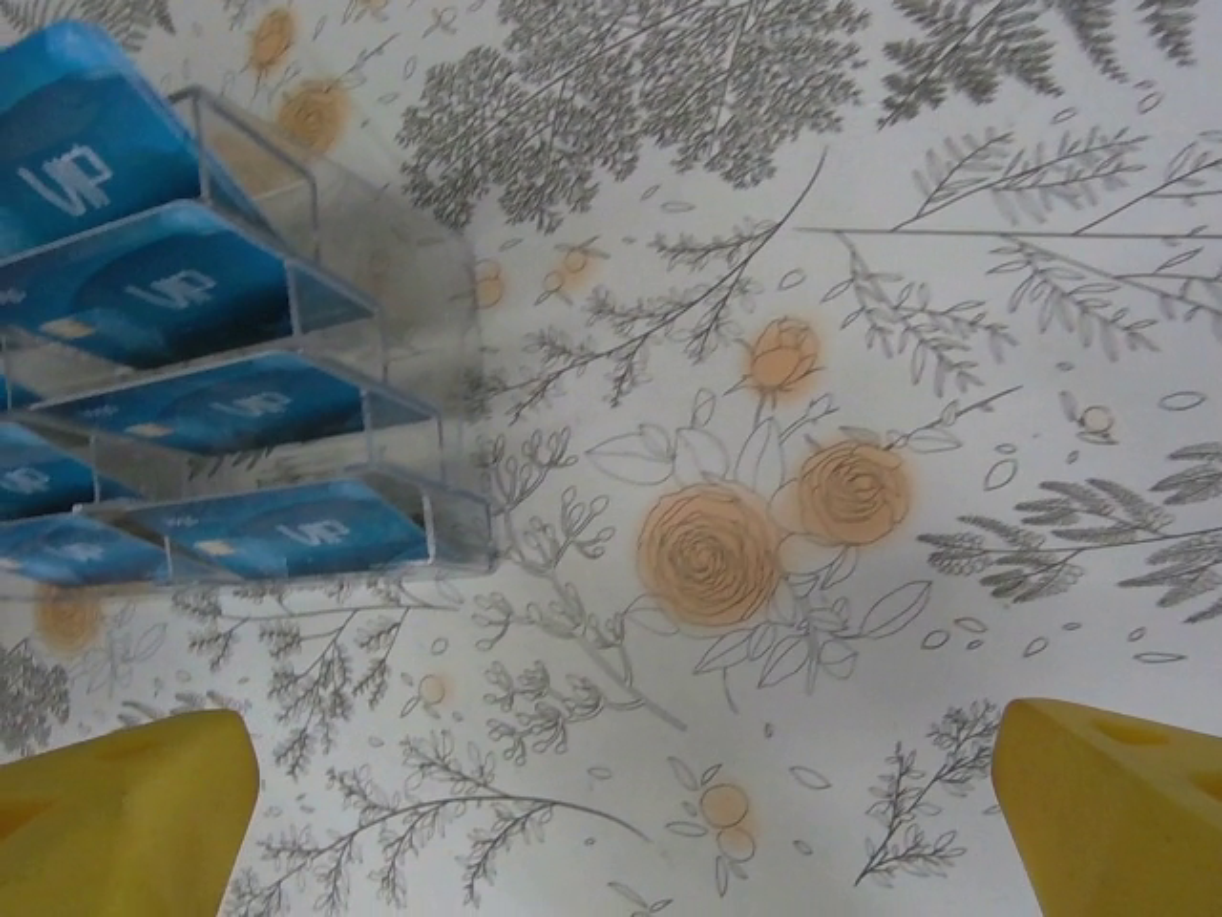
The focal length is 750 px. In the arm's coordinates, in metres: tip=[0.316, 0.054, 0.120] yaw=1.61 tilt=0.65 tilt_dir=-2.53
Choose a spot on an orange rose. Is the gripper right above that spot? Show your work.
Orange rose: pixel (711, 539)
Spot straight below the gripper: (779, 629)
Gap right in the image: about -0.017 m
Gap up in the image: about 0.024 m
Image right, in the arm's axes = (cos(yaw), sin(yaw)) = (cos(1.61), sin(1.61)) = (-0.039, 0.999)
Image up, in the arm's axes = (-sin(yaw), cos(yaw)) = (-0.999, -0.039)
Move = gap right * image right + gap up * image up = -0.017 * (-0.039, 0.999) + 0.024 * (-0.999, -0.039) = (-0.023, -0.018) m
New position = tip + move = (0.316, 0.054) + (-0.023, -0.018) = (0.293, 0.036) m
Distance to move = sqrt((-0.023)^2 + (-0.018)^2) = 0.029 m
Lined up (within 0.02 m)? 0.029 >= 0.02, so no
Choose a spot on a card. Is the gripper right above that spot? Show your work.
Card: pixel (312, 530)
Spot straight below the gripper: (779, 629)
Gap right in the image: about -0.124 m
Gap up in the image: about 0.028 m
Image right, in the arm's axes = (cos(yaw), sin(yaw)) = (cos(1.61), sin(1.61)) = (-0.039, 0.999)
Image up, in the arm's axes = (-sin(yaw), cos(yaw)) = (-0.999, -0.039)
Move = gap right * image right + gap up * image up = -0.124 * (-0.039, 0.999) + 0.028 * (-0.999, -0.039) = (-0.023, -0.125) m
New position = tip + move = (0.316, 0.054) + (-0.023, -0.125) = (0.293, -0.071) m
Distance to move = sqrt((-0.023)^2 + (-0.125)^2) = 0.127 m
Lined up (within 0.02 m)? 0.127 >= 0.02, so no
